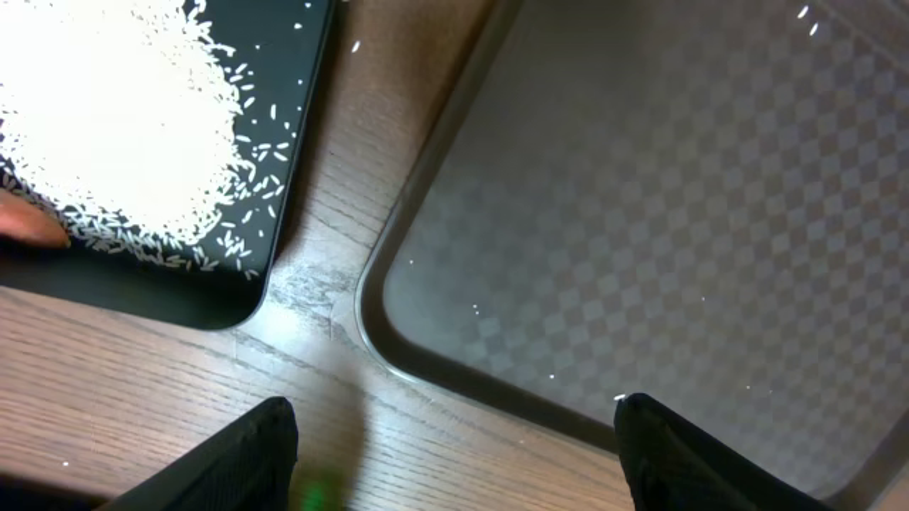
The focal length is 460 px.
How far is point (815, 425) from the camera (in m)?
0.331
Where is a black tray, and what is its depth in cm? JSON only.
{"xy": [206, 300], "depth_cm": 23.4}
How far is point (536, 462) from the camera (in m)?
0.306
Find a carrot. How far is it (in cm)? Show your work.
Position in the image: (26, 226)
Endpoints: (22, 242), (39, 209)
Span in the image = √((39 − 22)² + (242 − 209)²) = 37 px
Physical span ≈ 1.7 cm
Depth = focal length × physical span ÷ span in the image = 460 × 1.7 ÷ 37 = 21.1 cm
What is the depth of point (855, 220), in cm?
29.1
